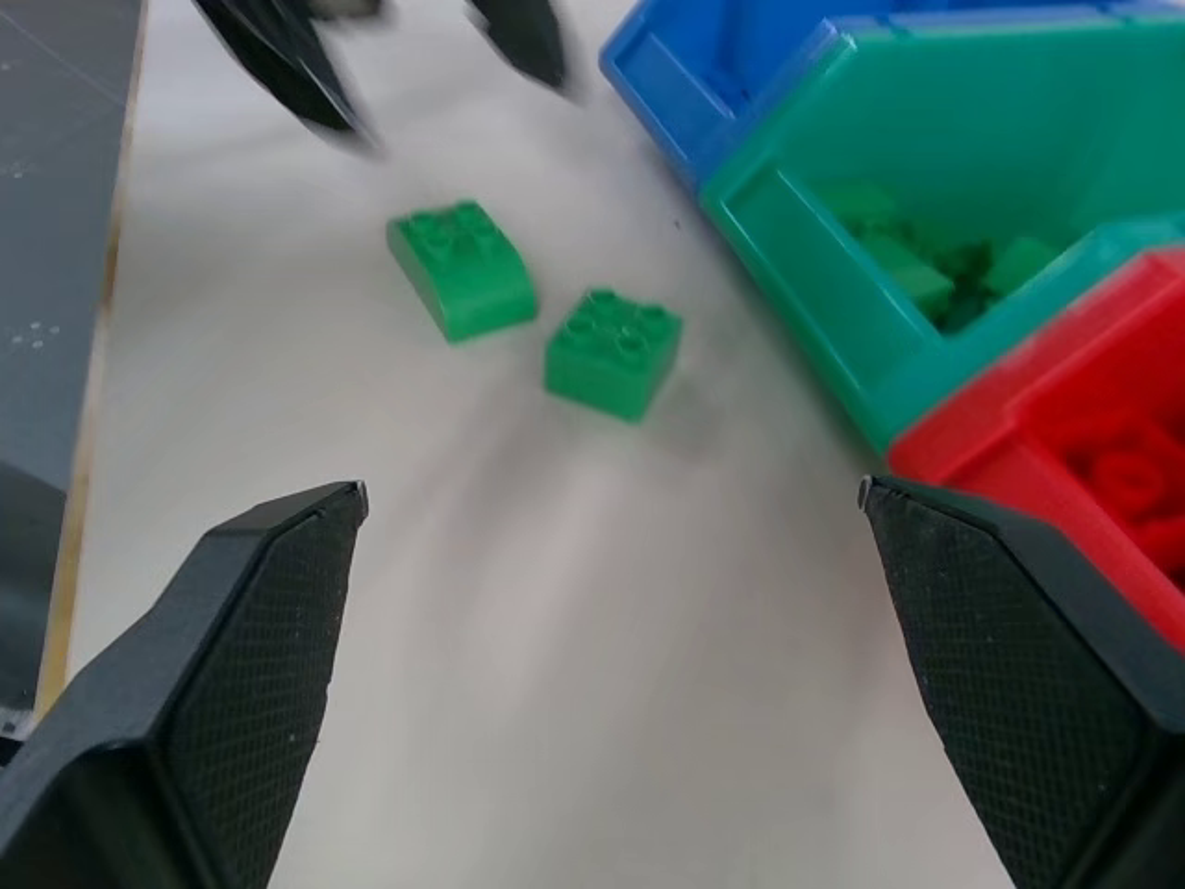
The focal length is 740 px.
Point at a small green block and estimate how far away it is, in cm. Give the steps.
Position in the image: (611, 356)
Opposite edges: (591, 407), (630, 301)
Size in the image = sqrt((630 - 591)**2 + (407 - 301)**2) = 113 px
Physical size ~ 3.5 cm
Distance = focal length * physical size / size in the image = 740 * 3.5 / 113 = 22.9 cm
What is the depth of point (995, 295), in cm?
22.8
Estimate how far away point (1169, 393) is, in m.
0.17
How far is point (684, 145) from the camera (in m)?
0.27
